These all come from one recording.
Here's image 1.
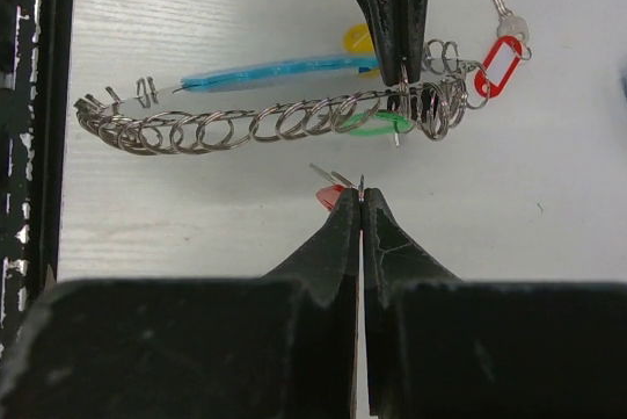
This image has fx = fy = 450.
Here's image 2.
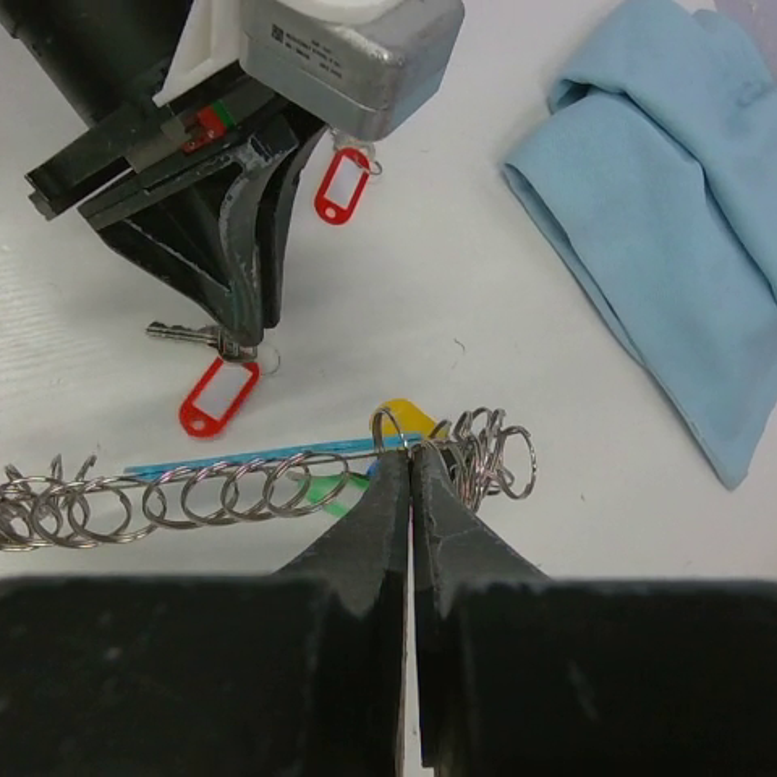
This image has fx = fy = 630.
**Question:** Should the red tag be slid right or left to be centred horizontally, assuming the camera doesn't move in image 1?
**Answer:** Left

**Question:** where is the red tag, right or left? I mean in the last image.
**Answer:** Left

